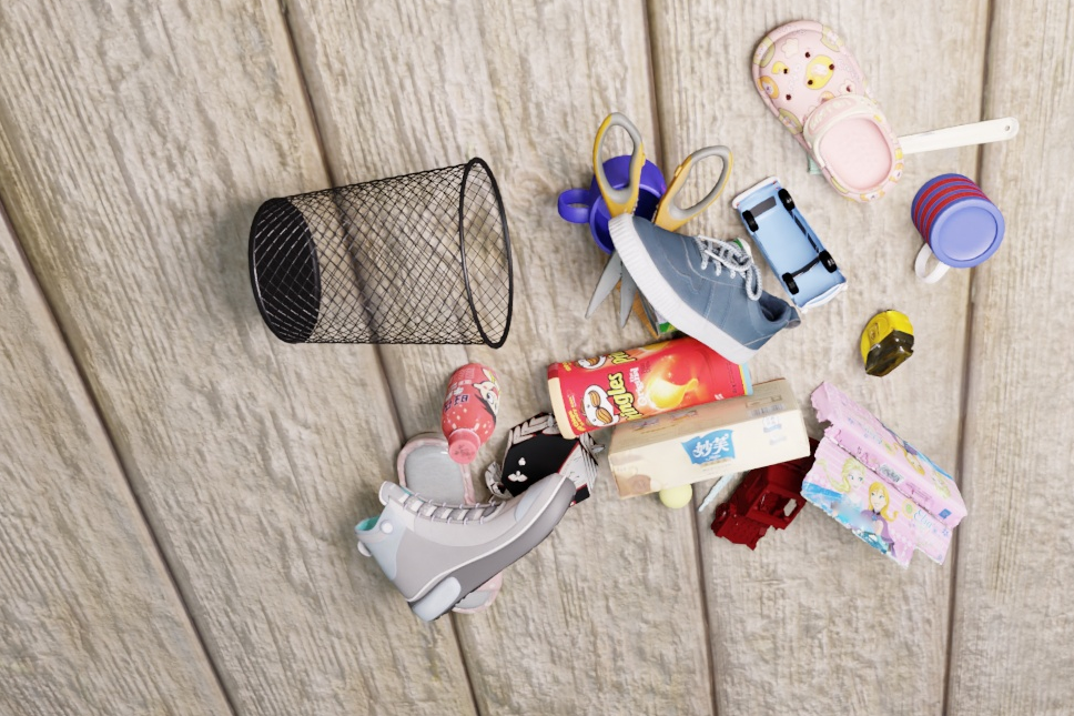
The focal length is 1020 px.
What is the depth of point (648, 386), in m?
1.081
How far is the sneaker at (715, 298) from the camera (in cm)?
96.4
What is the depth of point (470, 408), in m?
1.076
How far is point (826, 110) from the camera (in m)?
0.936
